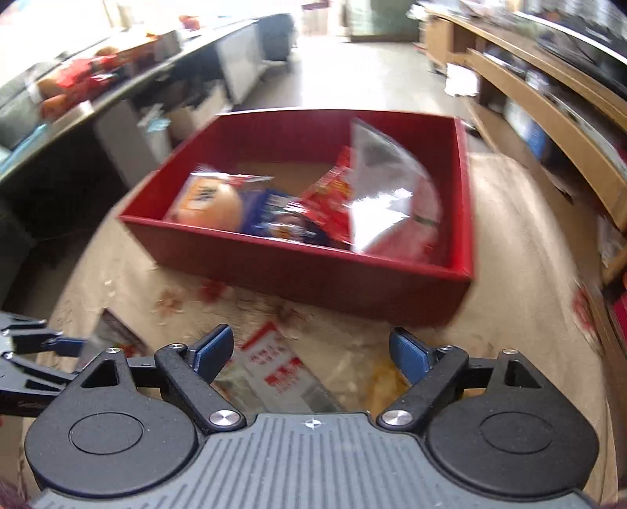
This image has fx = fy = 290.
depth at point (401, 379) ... 0.149 meters
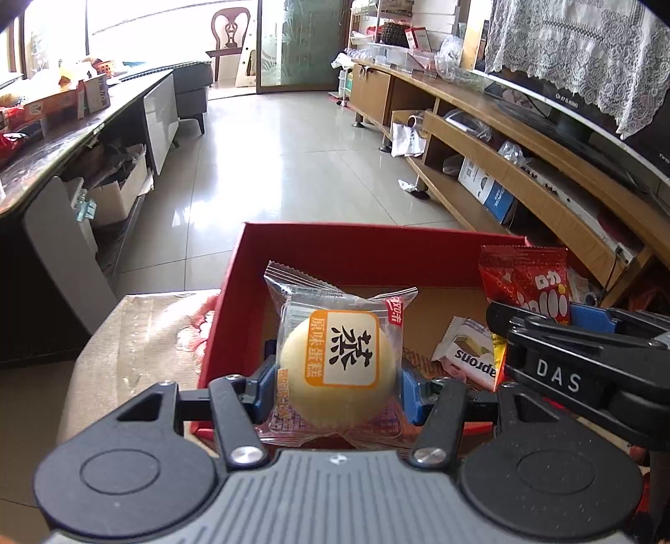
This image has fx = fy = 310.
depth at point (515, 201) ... 0.647 meters
